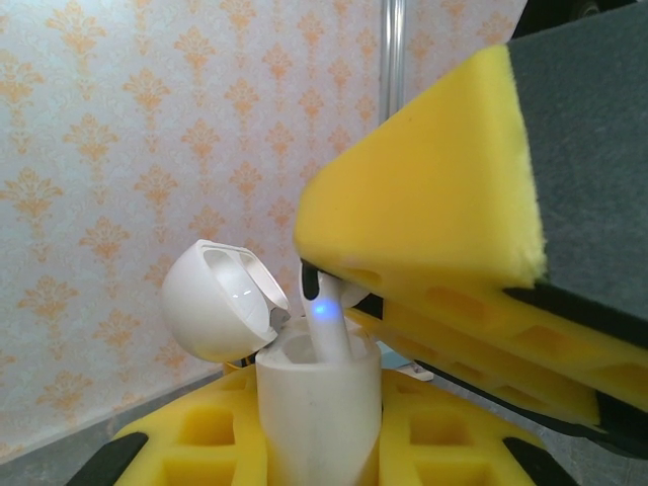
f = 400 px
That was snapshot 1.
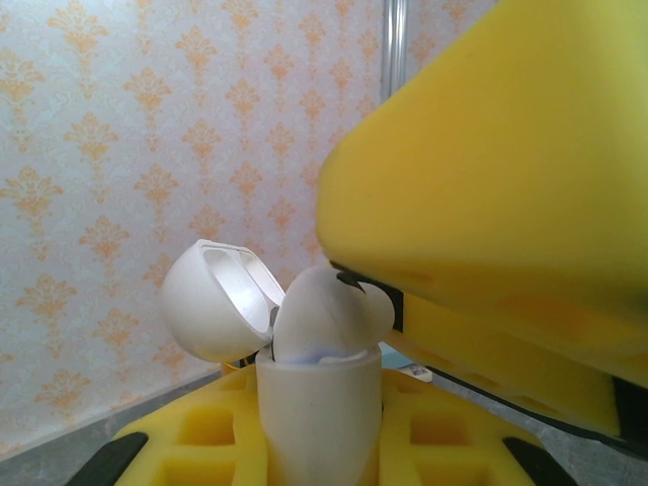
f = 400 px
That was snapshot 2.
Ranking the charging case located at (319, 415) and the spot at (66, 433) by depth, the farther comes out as the spot at (66, 433).
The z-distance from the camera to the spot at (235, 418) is 64 millimeters.
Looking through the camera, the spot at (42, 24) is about 428 millimeters away.
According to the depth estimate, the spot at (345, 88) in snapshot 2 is 750 millimeters from the camera.
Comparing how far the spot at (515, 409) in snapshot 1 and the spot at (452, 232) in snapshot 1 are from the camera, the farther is the spot at (515, 409) in snapshot 1.
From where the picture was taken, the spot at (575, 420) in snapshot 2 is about 78 millimeters away.
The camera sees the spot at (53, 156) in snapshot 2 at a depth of 454 millimeters.
